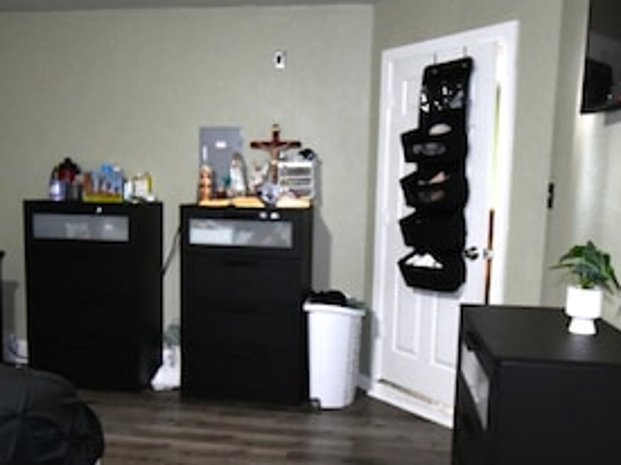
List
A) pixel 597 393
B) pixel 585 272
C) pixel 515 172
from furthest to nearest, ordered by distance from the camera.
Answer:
pixel 515 172
pixel 585 272
pixel 597 393

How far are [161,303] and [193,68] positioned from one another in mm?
1552

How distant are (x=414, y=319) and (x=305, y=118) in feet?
4.68

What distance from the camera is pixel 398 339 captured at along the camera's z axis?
3626mm

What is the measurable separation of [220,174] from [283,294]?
3.21ft

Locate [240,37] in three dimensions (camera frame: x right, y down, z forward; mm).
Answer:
(-453, -1237, 3867)

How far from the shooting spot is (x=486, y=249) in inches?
124

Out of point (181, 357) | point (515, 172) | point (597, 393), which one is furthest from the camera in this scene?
point (181, 357)

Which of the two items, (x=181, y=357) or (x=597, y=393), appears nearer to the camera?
(x=597, y=393)

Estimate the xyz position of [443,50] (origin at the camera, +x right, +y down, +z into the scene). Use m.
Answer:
(0.72, -0.98, 3.34)

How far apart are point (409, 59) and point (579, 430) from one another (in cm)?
255

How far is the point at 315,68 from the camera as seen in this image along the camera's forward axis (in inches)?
151

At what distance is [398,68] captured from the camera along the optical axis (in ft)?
11.8

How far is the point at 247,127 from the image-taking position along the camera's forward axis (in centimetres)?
389

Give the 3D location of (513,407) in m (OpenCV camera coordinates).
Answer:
(0.48, 0.42, 1.45)

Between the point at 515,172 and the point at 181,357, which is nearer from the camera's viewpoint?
the point at 515,172

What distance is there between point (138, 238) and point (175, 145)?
2.38 feet

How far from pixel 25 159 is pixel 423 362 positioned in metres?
2.95

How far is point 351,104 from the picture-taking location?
12.5 ft

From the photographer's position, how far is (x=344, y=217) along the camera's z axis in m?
3.88

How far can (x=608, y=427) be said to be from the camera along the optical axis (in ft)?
4.73

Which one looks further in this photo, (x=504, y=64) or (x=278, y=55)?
(x=278, y=55)

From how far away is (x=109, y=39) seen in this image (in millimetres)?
3963
